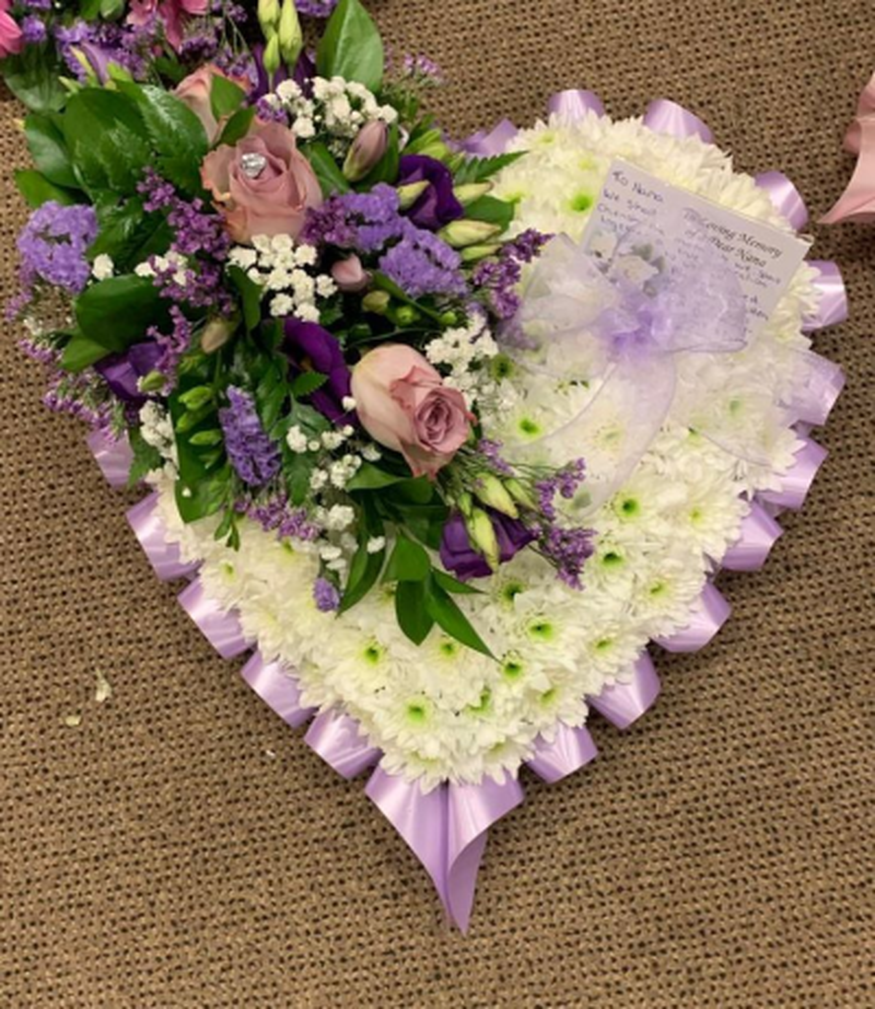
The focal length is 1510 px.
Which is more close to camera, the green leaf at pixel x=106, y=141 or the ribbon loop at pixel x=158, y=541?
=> The green leaf at pixel x=106, y=141 and the ribbon loop at pixel x=158, y=541 differ in depth, and the closer of them is the green leaf.
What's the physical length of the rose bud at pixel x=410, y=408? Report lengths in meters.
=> Lengthwise, the rose bud at pixel x=410, y=408 comes in at around 0.055 m.
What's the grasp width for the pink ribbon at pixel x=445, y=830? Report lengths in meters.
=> The span of the pink ribbon at pixel x=445, y=830 from edge to edge is 0.064 m.
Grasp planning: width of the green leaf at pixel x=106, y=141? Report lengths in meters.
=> The true width of the green leaf at pixel x=106, y=141 is 0.034 m.
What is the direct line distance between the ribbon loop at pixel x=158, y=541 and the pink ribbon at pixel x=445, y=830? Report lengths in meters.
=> The ribbon loop at pixel x=158, y=541 and the pink ribbon at pixel x=445, y=830 sit about 0.213 m from each other.
